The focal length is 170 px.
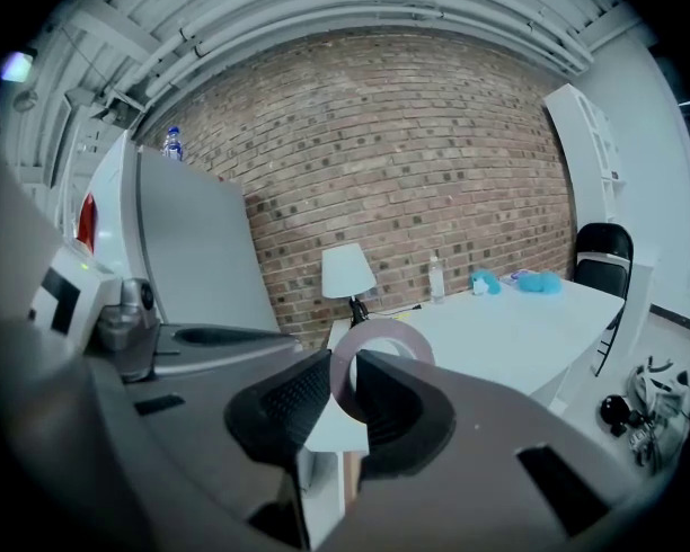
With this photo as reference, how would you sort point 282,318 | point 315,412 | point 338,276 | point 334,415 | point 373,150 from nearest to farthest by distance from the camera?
point 315,412
point 334,415
point 338,276
point 373,150
point 282,318

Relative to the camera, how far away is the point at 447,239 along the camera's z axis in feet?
2.424

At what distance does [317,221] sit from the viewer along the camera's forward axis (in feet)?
2.469

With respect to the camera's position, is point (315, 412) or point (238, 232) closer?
point (315, 412)

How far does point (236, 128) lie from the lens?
2.123 ft

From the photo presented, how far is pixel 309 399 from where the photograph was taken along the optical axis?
0.084 m

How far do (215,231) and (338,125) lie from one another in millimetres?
710

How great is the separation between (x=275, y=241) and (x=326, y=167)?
42.6 centimetres

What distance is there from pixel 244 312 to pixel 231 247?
25.4 centimetres

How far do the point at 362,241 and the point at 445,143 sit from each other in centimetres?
65.7

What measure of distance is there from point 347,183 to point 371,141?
0.235m

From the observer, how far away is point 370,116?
61.7 cm

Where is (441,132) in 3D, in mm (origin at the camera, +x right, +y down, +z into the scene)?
(478, -707, 611)

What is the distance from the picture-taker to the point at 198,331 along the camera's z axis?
10.4 centimetres

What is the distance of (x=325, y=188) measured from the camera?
71.5 cm

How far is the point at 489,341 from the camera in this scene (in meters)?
0.420

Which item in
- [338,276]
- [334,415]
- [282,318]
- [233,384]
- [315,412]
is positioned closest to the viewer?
[233,384]

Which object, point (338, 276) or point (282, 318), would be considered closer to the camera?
point (338, 276)

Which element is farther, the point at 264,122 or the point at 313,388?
the point at 264,122

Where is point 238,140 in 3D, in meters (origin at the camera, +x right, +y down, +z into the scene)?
(-0.573, -0.718, 0.665)

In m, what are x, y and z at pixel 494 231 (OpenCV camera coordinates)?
(0.793, -0.229, 0.710)

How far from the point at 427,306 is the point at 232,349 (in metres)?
0.813

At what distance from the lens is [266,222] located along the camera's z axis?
764 millimetres
